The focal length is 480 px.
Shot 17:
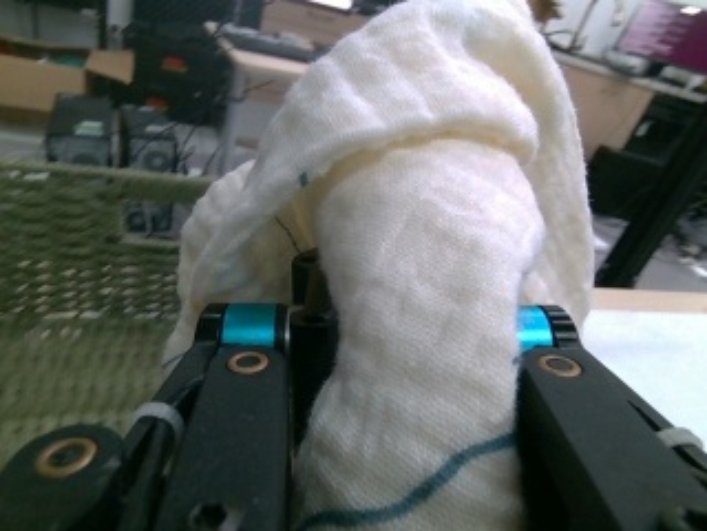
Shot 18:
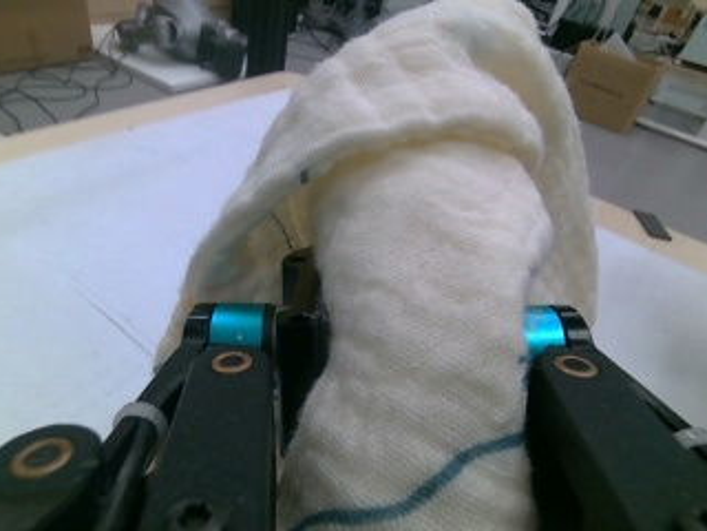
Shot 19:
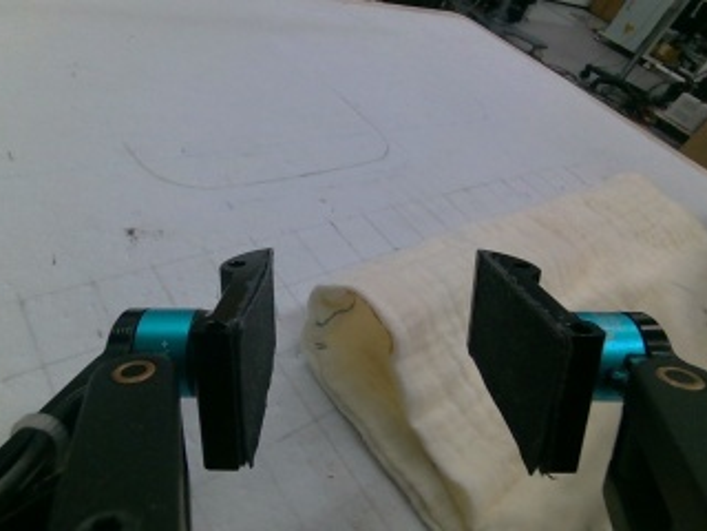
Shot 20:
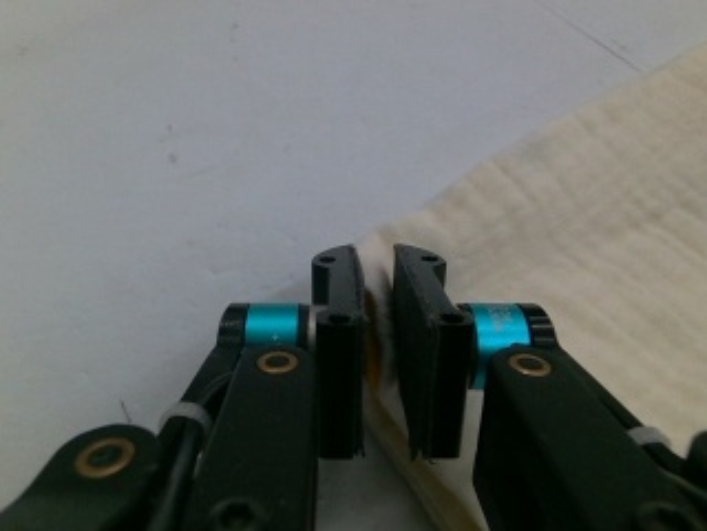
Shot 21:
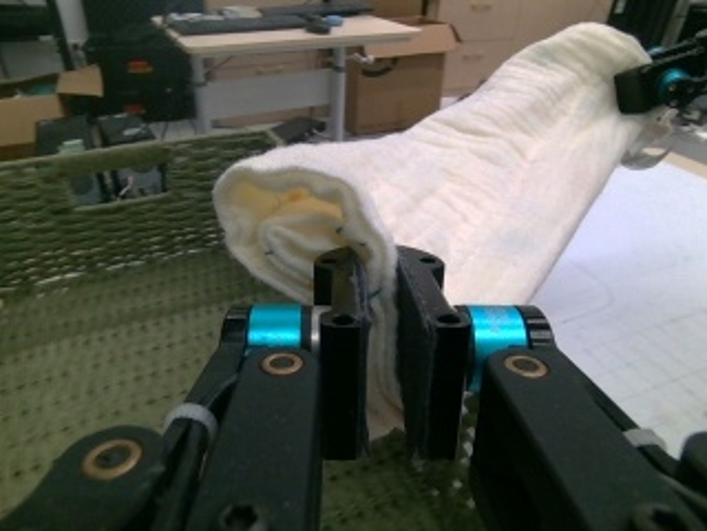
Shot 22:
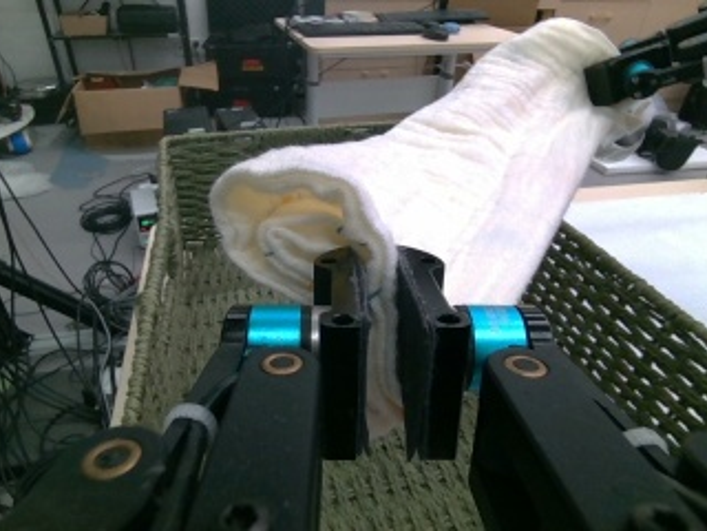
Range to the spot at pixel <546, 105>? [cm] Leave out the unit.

25.8

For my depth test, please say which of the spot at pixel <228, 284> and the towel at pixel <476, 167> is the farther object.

spot at pixel <228, 284>

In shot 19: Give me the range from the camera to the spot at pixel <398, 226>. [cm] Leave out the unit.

22.6

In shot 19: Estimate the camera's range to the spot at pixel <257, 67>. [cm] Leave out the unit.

29.5

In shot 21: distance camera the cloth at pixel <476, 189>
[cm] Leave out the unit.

19.9

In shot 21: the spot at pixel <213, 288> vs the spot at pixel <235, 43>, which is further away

spot at pixel <235, 43>

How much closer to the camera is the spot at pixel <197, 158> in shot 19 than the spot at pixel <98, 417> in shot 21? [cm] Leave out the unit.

9.5

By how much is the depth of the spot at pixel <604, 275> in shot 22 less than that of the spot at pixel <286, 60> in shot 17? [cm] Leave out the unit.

119.3

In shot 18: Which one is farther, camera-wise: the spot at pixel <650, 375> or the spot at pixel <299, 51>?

spot at pixel <299, 51>

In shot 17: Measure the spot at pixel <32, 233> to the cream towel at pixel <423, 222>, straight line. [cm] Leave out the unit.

29.0

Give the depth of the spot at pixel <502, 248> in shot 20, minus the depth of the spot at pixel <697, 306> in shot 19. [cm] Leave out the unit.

-15.1

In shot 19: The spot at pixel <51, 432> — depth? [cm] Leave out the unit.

6.1

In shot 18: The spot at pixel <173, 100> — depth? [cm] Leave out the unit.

48.5

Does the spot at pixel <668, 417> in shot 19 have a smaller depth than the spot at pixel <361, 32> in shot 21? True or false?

True

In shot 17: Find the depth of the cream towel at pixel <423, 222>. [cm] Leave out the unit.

7.6

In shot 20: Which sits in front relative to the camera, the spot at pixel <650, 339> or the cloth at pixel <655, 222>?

spot at pixel <650, 339>

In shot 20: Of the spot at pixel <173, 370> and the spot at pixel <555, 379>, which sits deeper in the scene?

spot at pixel <173, 370>

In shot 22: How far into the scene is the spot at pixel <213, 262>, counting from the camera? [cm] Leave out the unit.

45.9

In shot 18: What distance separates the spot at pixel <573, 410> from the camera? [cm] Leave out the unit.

6.4

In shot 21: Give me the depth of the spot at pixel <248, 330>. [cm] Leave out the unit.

8.2

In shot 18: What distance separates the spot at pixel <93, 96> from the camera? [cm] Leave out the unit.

189.3

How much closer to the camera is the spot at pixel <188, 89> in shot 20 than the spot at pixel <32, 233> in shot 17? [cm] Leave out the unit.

13.0

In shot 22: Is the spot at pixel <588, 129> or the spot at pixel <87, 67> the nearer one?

spot at pixel <588, 129>

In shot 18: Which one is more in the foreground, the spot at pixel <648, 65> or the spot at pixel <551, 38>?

spot at pixel <648, 65>

